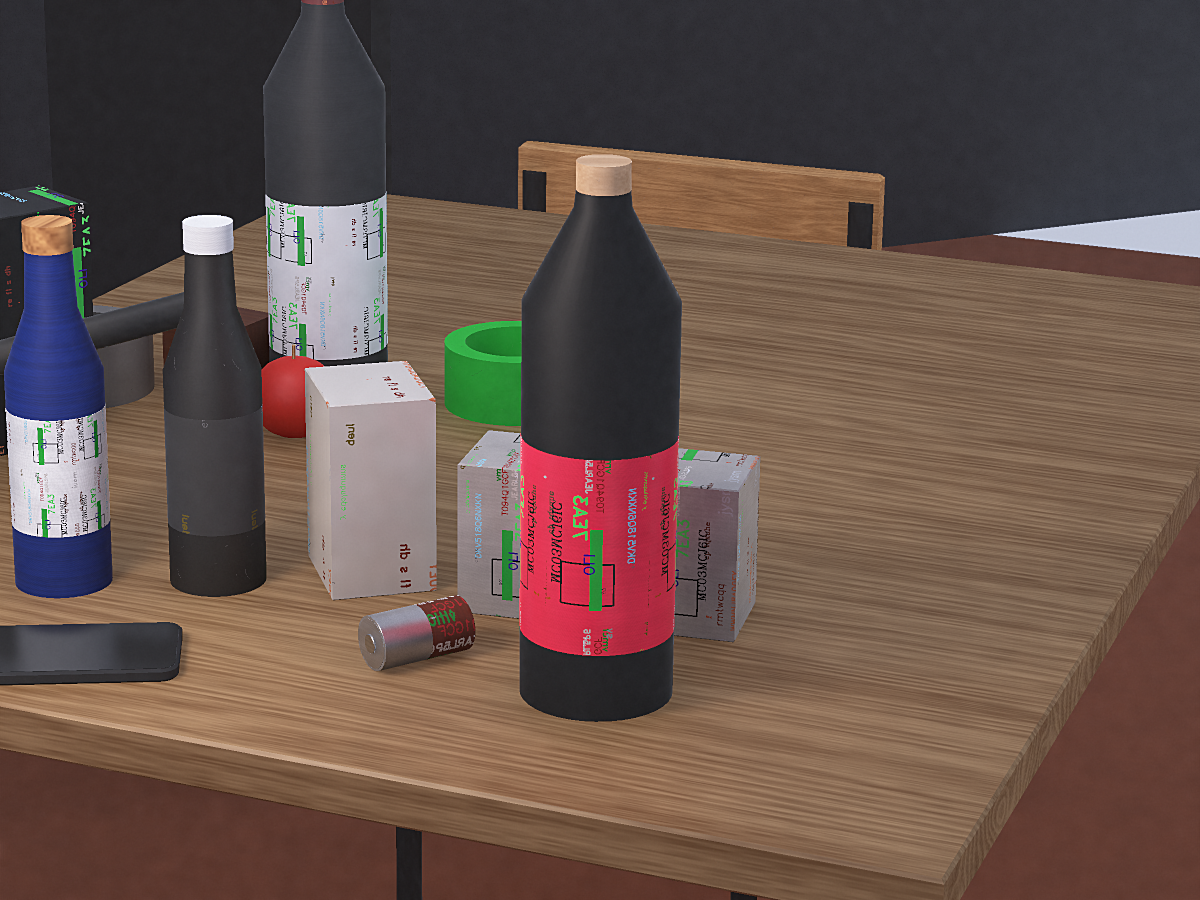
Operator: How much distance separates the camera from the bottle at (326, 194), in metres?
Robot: 2.11 m.
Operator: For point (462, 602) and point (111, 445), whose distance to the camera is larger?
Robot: Point (111, 445).
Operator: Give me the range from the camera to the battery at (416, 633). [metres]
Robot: 1.70 m.
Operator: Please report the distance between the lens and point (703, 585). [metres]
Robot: 1.75 m.
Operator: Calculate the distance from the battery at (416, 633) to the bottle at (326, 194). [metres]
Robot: 0.50 m.
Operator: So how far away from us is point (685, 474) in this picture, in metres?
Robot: 1.75 m.
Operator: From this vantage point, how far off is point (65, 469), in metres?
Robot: 1.78 m.
